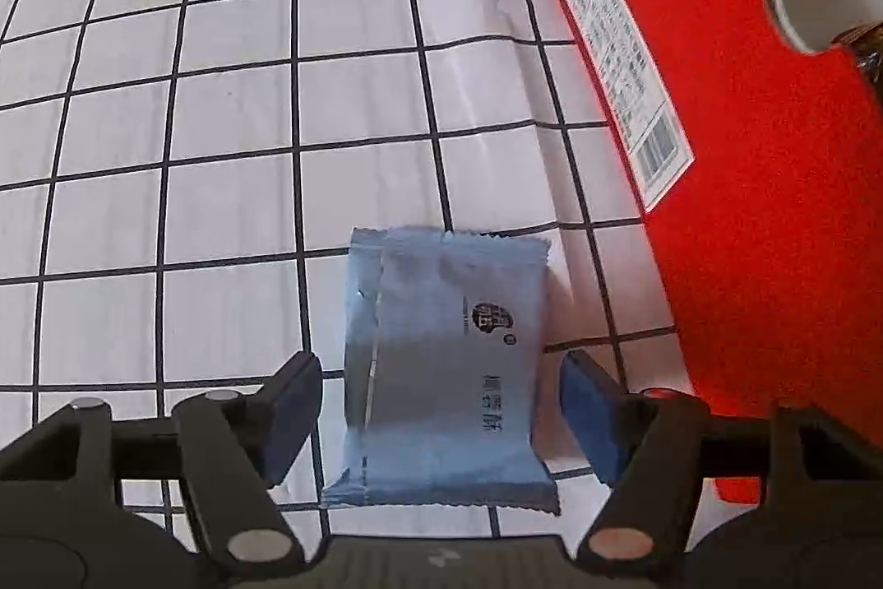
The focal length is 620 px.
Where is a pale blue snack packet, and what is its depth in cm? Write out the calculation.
Pixel: (444, 360)
Edge pixels: (442, 504), (451, 231)
Size in pixels = √((451 − 442)² + (504 − 231)²) = 273 px
Actual size ≈ 6.7 cm
Distance = focal length × actual size / size in pixels = 620 × 6.7 / 273 = 15.2 cm
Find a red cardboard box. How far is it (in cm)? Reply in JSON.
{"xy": [760, 179], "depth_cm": 13.1}
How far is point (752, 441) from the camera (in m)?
0.082
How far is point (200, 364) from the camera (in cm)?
17.4
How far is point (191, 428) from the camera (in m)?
0.087
